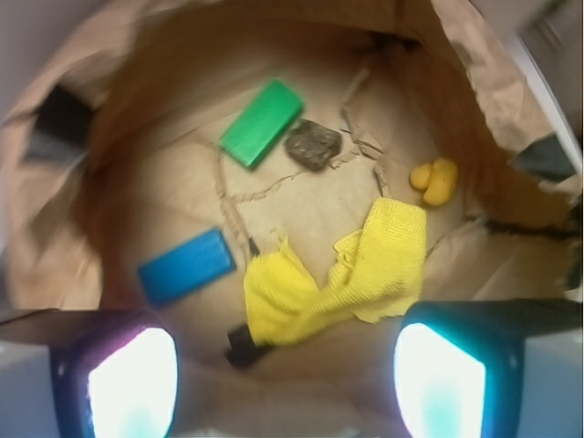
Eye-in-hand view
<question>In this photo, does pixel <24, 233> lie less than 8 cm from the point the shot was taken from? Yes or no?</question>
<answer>No.</answer>
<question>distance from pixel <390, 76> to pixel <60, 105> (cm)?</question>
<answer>Around 21.1 cm.</answer>
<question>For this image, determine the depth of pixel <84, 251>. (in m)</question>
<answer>Around 0.124 m.</answer>
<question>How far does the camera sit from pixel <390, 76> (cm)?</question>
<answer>Around 21.9 cm.</answer>
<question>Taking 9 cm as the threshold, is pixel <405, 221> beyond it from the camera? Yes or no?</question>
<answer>Yes.</answer>
